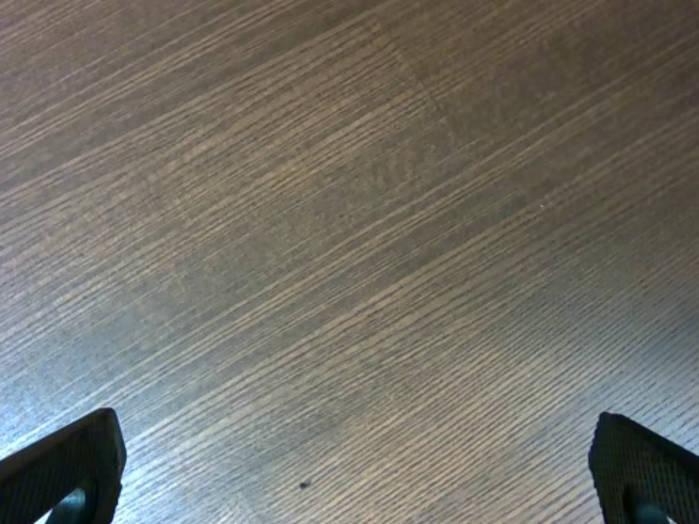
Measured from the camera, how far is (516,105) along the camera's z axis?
8.81 inches

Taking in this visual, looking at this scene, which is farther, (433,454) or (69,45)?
(69,45)

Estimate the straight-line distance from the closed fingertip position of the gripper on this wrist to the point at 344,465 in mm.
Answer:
124

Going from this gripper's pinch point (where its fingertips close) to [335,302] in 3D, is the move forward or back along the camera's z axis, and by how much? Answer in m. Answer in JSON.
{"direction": "forward", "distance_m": 0.119}

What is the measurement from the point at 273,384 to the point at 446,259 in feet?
0.315

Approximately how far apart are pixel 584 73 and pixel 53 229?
0.262 meters

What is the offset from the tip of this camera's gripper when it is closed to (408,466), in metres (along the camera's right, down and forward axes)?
(0.024, 0.055, 0.111)

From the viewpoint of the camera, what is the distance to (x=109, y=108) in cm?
22.4

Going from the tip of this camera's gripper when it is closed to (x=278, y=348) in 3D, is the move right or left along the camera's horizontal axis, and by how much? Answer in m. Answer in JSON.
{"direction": "left", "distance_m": 0.034}

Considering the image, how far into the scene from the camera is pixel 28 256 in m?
0.217

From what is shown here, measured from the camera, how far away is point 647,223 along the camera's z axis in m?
0.217

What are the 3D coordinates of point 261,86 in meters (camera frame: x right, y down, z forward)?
(-0.042, -0.083, 0.225)

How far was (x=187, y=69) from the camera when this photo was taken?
226 millimetres

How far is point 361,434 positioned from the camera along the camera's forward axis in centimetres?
20.8

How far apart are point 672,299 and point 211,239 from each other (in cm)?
21.4

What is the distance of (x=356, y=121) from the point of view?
223mm

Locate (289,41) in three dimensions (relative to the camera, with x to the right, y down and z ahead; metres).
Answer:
(-0.029, -0.106, 0.227)

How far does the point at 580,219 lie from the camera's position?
8.57 inches

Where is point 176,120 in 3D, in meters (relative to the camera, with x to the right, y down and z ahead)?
(-0.081, -0.067, 0.223)

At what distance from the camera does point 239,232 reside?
0.714ft

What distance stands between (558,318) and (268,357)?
132 millimetres

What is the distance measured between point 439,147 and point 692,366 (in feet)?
0.503

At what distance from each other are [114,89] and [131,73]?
11mm
